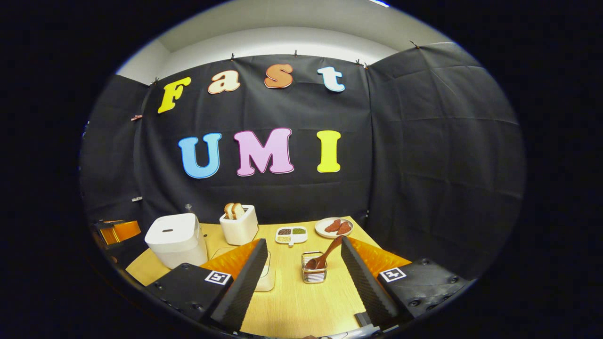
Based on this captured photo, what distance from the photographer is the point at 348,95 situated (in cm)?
93.7

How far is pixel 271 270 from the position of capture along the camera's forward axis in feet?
1.436

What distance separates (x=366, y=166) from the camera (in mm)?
1053

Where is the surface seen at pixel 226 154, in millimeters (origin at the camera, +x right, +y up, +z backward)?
(-469, 140, -859)

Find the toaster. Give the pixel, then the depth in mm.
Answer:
(239,226), 585 mm

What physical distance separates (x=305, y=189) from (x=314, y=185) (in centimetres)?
6.5

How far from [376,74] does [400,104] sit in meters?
0.403

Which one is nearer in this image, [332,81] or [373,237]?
[332,81]

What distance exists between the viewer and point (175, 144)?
75.9cm

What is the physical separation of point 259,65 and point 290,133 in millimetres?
640

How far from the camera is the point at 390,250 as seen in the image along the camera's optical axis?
0.817 m

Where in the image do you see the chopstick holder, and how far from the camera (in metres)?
[313, 273], 0.349 metres

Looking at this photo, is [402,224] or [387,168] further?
[387,168]

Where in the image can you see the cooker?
(176, 238)

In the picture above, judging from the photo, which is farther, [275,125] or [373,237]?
[373,237]

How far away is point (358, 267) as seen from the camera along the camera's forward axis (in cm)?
8.3

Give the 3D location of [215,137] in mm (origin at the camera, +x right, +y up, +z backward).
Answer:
(-554, 266, -826)

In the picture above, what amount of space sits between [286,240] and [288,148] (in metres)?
0.612

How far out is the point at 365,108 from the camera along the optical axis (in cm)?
99.1

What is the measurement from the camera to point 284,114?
2.930ft
